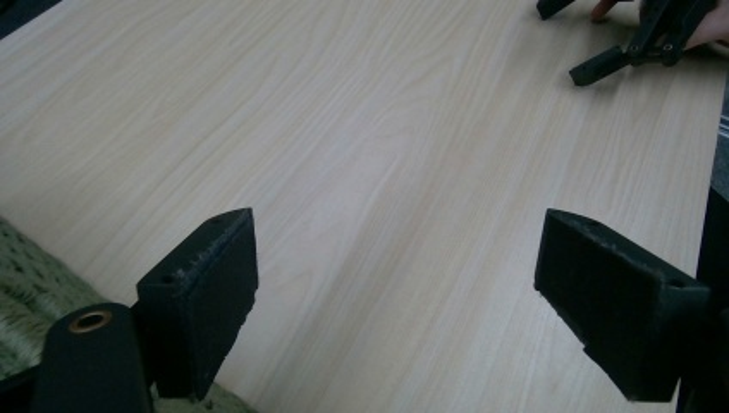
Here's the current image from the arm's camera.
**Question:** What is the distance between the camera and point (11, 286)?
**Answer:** 15.8 centimeters

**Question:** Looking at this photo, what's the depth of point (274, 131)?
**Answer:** 30.4 centimeters

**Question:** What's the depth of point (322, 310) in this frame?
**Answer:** 24.3 centimeters

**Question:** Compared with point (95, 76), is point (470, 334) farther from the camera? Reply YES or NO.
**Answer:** NO

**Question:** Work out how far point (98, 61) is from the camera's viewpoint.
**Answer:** 33.4 centimeters

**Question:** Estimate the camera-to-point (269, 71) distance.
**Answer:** 33.3 centimeters

